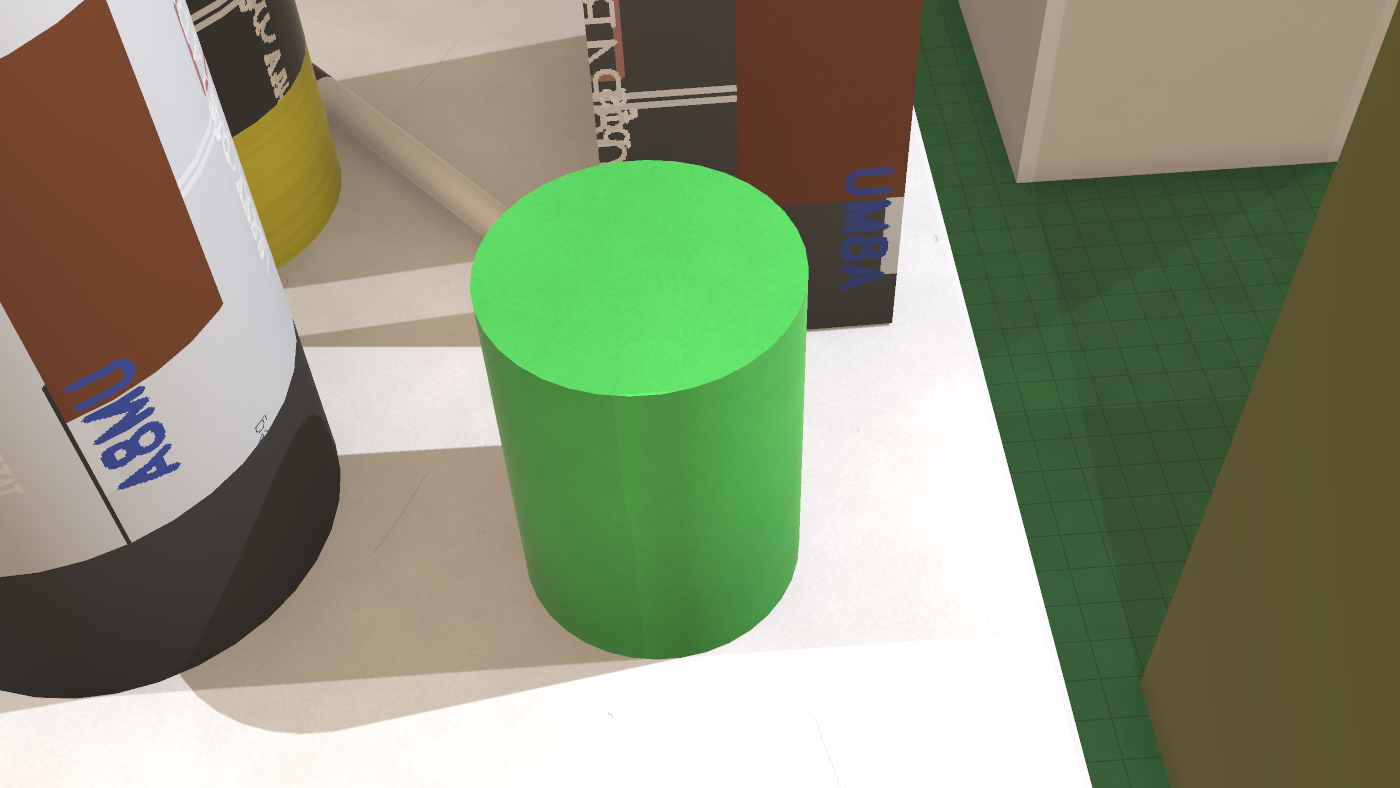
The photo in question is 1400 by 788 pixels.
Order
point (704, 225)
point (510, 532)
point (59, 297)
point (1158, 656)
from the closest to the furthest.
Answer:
point (59, 297)
point (704, 225)
point (510, 532)
point (1158, 656)

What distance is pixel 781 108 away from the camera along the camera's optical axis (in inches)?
11.22

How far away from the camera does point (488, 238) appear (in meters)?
0.24

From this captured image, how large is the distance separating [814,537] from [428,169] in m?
0.14

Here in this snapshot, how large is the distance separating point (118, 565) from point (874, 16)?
166 millimetres

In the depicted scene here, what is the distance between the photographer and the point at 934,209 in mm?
359

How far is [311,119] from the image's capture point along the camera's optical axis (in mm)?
346

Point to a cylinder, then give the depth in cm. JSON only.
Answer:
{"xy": [649, 399], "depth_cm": 22.2}

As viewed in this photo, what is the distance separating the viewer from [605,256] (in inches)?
9.51

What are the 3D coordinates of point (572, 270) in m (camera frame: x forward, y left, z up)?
(0.240, 0.021, 0.020)

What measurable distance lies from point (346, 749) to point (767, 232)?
0.12m

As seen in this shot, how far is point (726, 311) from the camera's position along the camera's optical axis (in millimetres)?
232

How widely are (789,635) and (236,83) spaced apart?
166 mm

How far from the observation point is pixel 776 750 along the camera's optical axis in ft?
0.87

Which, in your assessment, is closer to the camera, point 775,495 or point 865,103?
point 775,495

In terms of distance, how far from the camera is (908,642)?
278mm

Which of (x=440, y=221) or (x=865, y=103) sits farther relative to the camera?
(x=440, y=221)

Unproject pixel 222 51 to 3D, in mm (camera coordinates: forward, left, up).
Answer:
(309, 100, 72)
